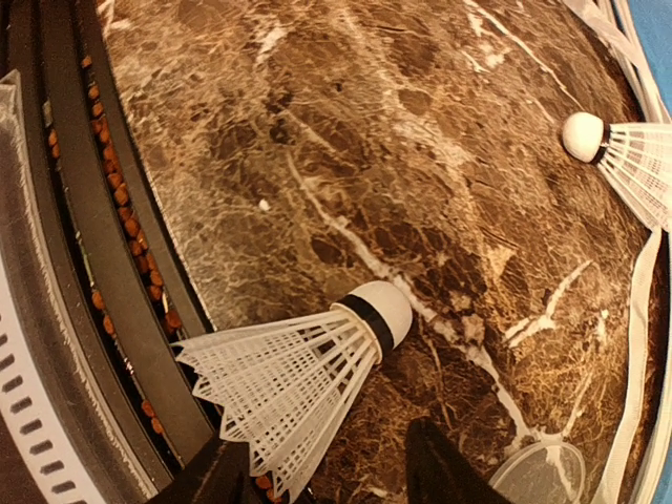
required vertical gripper shift to the shuttlecock at column 286, row 378, wrist frame:
up by 1 cm
